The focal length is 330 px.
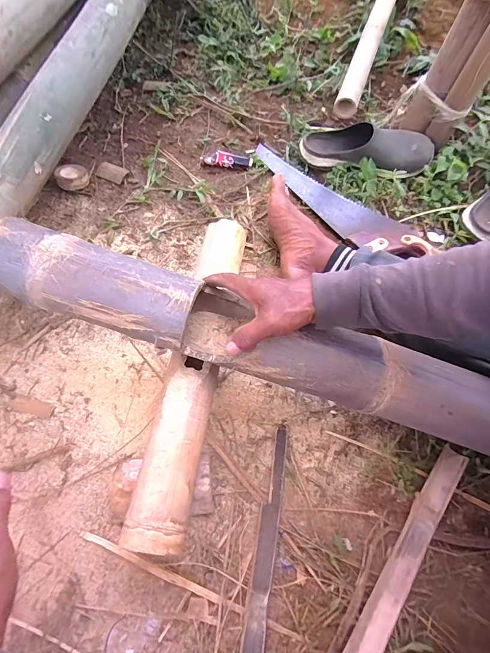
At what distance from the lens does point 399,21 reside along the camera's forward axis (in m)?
0.790

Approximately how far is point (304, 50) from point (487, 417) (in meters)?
0.968

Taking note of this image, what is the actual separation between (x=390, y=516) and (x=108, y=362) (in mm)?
487

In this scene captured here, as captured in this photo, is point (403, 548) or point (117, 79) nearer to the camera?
point (403, 548)

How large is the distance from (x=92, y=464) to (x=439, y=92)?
37.00 inches

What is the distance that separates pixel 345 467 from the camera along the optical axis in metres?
0.494

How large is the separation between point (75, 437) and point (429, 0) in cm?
122.0

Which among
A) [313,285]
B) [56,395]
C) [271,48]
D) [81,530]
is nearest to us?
[313,285]

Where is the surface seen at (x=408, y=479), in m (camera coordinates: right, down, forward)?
(0.236, 0.221, 0.485)

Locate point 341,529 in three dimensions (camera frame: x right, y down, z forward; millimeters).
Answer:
(133, 280, 461)

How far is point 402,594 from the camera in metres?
0.412

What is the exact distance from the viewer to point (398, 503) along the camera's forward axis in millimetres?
473

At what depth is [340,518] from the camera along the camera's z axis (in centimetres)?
46.6

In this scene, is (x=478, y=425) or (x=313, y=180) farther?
(x=313, y=180)

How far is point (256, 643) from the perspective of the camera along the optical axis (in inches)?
15.80

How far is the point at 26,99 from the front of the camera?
1.626 ft

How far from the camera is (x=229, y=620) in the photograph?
0.416 meters

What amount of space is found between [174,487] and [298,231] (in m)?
0.442

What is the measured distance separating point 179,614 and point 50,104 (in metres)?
0.744

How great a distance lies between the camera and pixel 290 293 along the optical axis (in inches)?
13.99

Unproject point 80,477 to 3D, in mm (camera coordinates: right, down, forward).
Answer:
(-239, 220, 487)

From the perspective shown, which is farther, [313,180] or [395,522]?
[313,180]

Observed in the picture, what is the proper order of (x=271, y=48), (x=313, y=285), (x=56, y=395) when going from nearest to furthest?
(x=313, y=285)
(x=56, y=395)
(x=271, y=48)
